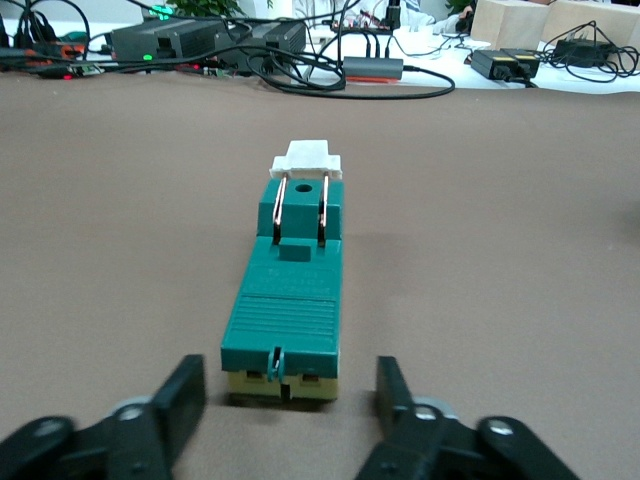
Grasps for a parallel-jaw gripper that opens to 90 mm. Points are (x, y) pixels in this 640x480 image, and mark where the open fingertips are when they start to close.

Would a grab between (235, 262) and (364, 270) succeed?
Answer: Yes

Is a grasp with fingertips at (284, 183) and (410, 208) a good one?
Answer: No

